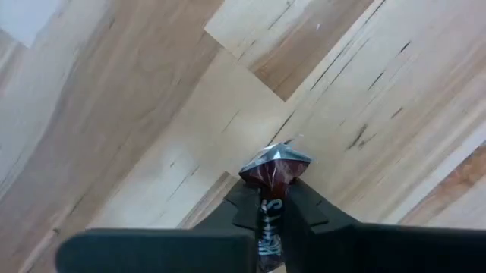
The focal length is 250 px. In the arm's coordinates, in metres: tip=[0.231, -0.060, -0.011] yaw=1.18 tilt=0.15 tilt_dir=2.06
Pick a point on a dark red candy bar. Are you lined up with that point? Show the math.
Dark red candy bar: at (274, 171)
Spot straight below the gripper: (265, 176)
Gap right in the picture ≈ -0.001 m
Gap up in the picture ≈ 0.009 m
Picture right, in the arm's axes = (cos(yaw), sin(yaw)) = (cos(1.18), sin(1.18)) = (0.381, 0.925)
Picture up, in the arm's axes = (-sin(yaw), cos(yaw)) = (-0.925, 0.381)
Move = gap right · picture right + gap up · picture up = -0.001 · (0.381, 0.925) + 0.009 · (-0.925, 0.381) = (-0.009, 0.003) m
Target = tip + move = (0.231, -0.060) + (-0.009, 0.003) = (0.222, -0.057) m
Distance to move = √((-0.009)² + 0.003²) = 0.009 m
Lined up (within 0.02 m)? 0.009 < 0.02, so yes
